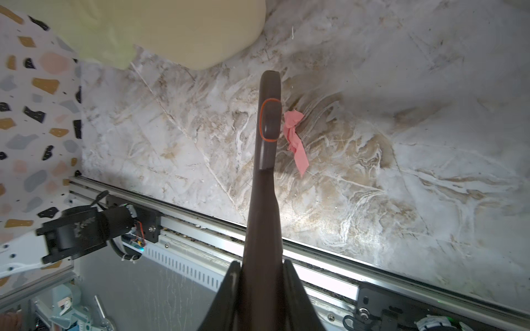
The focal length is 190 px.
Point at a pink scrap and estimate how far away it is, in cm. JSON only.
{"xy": [294, 134], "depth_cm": 29.5}
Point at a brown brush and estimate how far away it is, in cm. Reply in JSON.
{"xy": [269, 120], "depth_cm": 13.9}
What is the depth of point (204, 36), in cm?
25.5
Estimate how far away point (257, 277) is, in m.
0.079
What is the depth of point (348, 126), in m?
0.264
